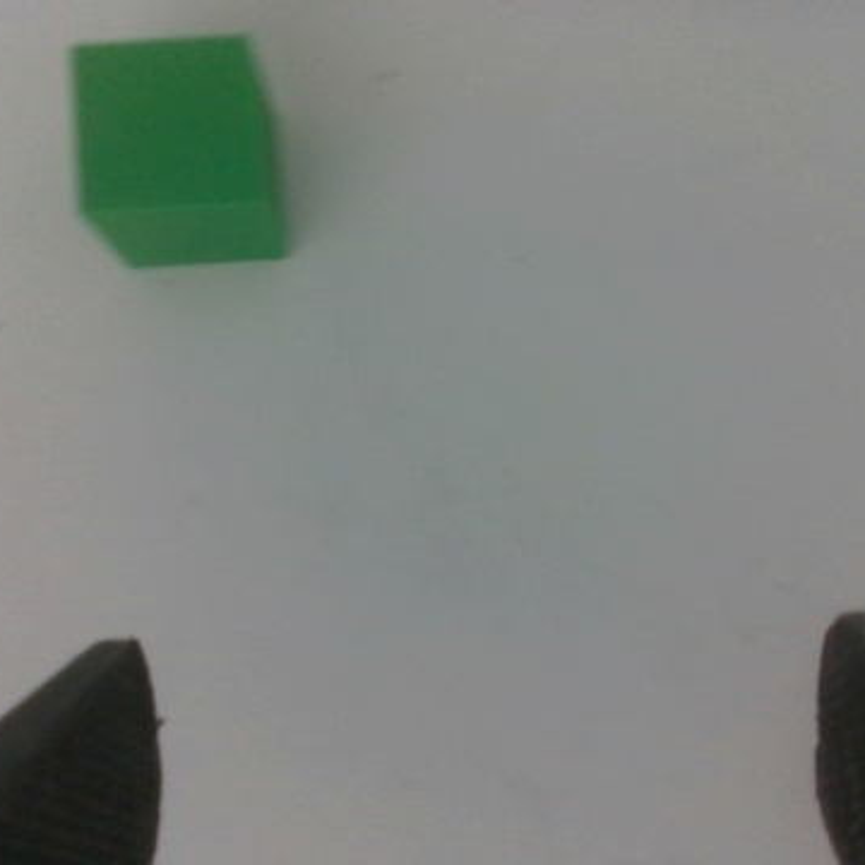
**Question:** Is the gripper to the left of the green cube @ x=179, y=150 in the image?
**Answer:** no

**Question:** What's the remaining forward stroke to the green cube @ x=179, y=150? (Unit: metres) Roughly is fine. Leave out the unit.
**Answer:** 0.22

